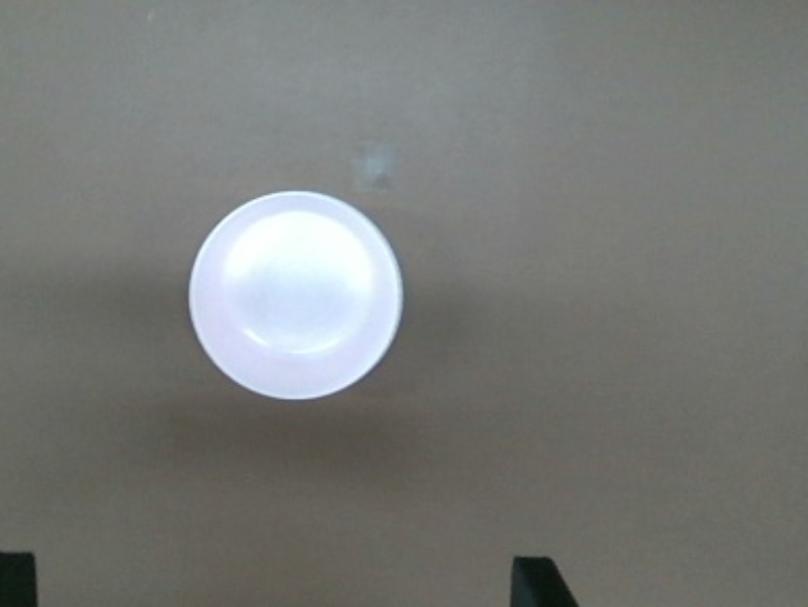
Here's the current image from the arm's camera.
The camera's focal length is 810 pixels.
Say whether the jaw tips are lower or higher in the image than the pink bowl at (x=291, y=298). lower
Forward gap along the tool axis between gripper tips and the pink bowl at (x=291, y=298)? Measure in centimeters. 34.1 centimeters
